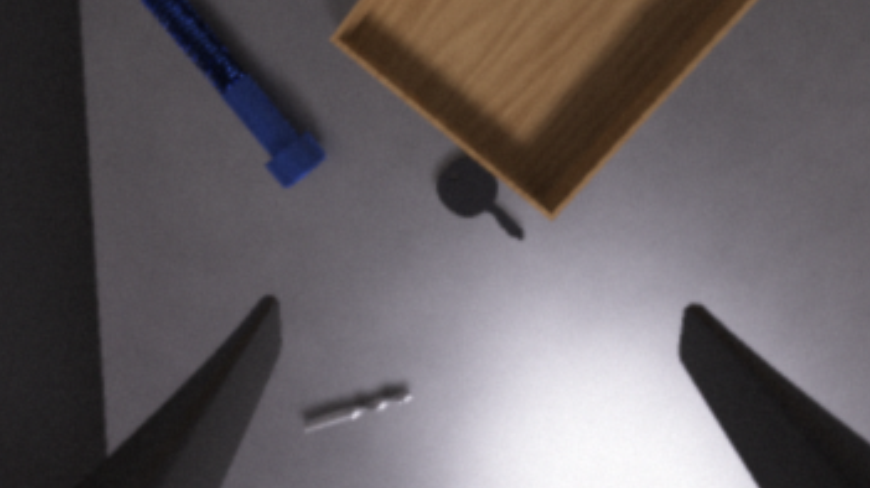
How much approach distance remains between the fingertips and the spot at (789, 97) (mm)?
The spot at (789, 97): 137 mm.
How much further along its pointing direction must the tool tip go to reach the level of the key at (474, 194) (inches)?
5.2 in forward.
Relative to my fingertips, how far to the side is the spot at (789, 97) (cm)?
For the spot at (789, 97): 14.6 cm to the right.
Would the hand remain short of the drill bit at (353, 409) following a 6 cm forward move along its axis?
Yep.
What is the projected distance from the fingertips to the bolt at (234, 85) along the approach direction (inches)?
That'd be 4.6 in.
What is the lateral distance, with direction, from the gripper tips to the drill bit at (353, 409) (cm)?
Close to 5.5 cm to the left.
